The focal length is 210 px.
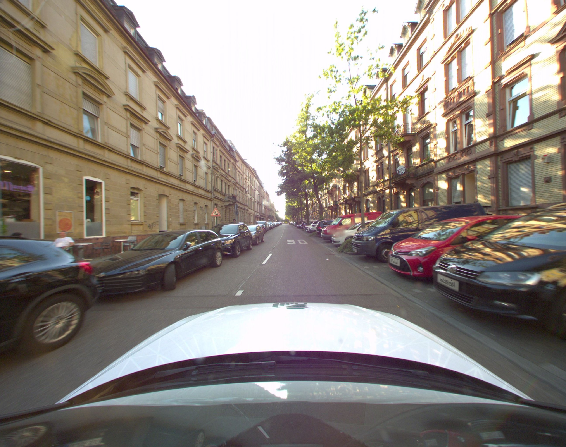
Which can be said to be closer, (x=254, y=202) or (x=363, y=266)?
(x=363, y=266)

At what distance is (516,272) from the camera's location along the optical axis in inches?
110

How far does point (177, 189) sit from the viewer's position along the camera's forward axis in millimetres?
17900

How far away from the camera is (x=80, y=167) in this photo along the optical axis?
941 centimetres

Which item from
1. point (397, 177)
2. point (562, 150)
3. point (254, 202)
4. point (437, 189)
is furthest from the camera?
point (254, 202)

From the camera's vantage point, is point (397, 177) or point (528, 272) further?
point (397, 177)

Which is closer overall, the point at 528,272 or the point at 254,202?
the point at 528,272

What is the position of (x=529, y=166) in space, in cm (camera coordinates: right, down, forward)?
(1091, -247, 952)

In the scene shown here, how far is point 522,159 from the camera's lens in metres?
9.87

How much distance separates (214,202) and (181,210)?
24.5 feet

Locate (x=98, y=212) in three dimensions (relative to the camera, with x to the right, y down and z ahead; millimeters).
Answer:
(-11645, -610, 13088)

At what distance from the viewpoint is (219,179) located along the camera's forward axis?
29146mm

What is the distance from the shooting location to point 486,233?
414 cm

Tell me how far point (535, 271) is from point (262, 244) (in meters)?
13.7

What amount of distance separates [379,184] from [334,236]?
14388 millimetres

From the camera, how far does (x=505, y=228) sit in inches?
160

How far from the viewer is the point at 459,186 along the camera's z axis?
43.8ft

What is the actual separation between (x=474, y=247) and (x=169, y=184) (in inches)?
707

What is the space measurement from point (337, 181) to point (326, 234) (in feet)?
101

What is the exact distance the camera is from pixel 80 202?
936 centimetres

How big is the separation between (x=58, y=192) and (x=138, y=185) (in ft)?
15.8

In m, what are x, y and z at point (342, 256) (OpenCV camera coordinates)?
(2.52, 1.50, 9.51)

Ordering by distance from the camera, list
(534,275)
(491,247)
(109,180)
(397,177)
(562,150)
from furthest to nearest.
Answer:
(397,177) > (109,180) > (562,150) > (491,247) > (534,275)
